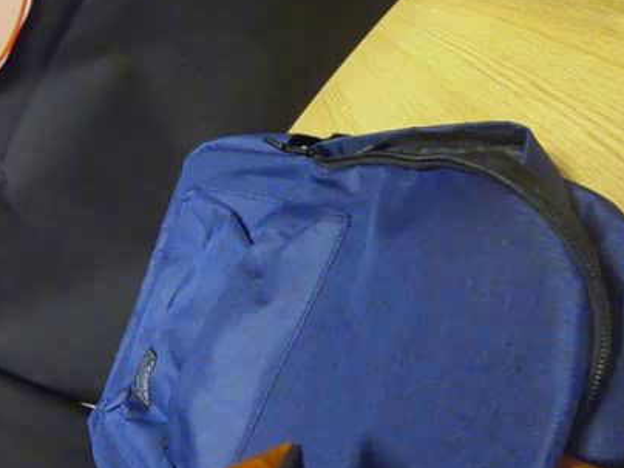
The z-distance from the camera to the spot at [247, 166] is 36 centimeters.
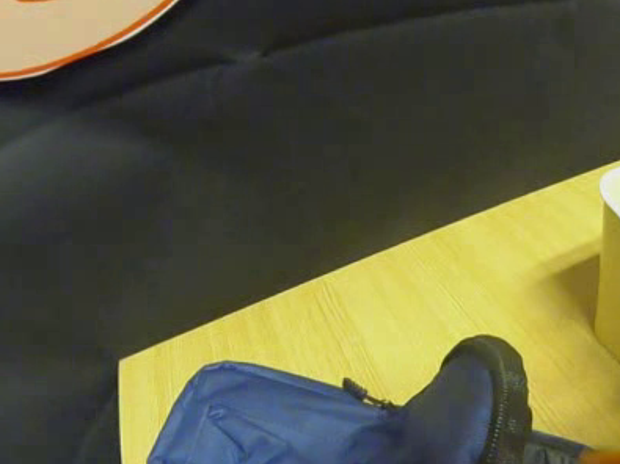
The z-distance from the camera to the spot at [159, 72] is 42 centimeters.
